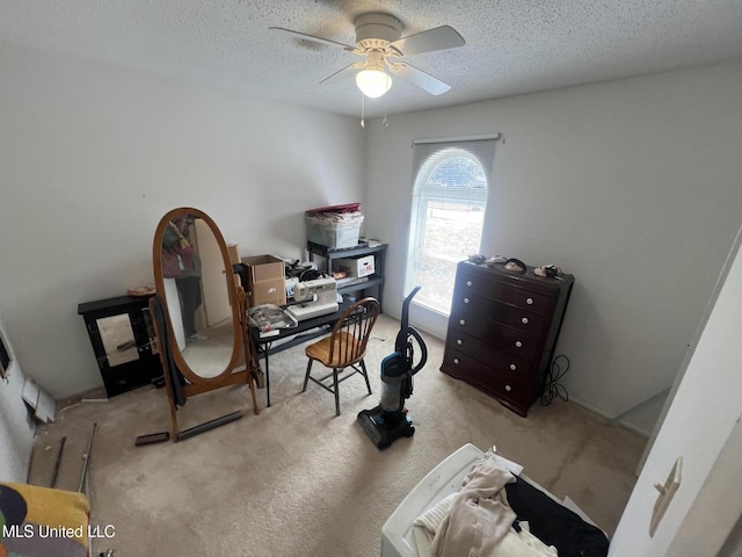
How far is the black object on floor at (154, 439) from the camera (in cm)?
182.0
